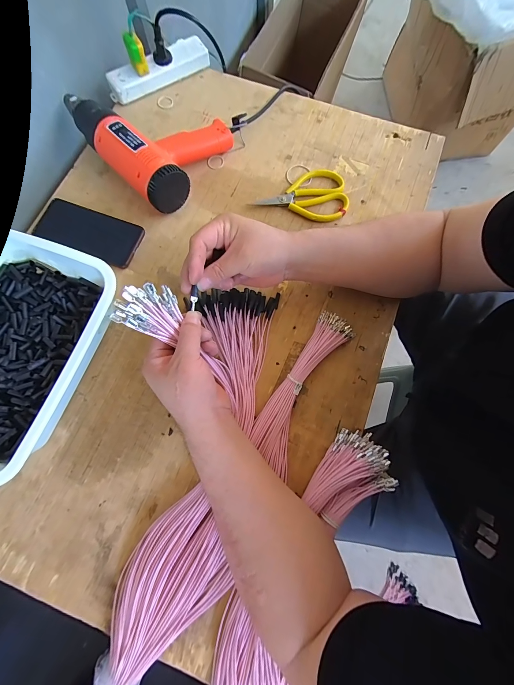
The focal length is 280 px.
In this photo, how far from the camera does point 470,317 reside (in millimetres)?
486

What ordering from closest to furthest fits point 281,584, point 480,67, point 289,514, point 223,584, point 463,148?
1. point 281,584
2. point 289,514
3. point 223,584
4. point 480,67
5. point 463,148

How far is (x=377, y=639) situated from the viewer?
221mm

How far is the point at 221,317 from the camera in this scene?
1.303 ft

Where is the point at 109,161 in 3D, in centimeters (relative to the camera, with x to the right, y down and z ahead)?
(-23.3, -28.6, 43.7)

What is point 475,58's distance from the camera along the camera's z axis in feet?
3.05

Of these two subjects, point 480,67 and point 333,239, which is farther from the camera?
point 480,67

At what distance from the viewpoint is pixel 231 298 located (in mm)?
391

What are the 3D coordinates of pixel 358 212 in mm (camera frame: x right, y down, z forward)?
(172, -221, 469)

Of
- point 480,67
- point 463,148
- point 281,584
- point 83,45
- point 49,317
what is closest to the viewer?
point 281,584

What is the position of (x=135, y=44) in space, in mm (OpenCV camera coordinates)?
(-201, -495, 459)

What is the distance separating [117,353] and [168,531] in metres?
0.24

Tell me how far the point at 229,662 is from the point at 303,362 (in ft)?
1.12

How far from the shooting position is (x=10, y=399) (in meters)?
0.35

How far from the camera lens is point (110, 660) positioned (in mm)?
296

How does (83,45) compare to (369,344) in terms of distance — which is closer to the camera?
(369,344)

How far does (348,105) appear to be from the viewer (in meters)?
1.58

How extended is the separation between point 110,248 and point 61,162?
0.26 meters

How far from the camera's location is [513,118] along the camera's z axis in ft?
3.83

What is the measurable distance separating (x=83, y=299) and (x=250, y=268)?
25.6 centimetres

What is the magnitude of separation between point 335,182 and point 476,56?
1010mm

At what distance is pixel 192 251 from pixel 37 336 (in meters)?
0.27

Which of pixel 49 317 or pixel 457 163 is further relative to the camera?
pixel 457 163
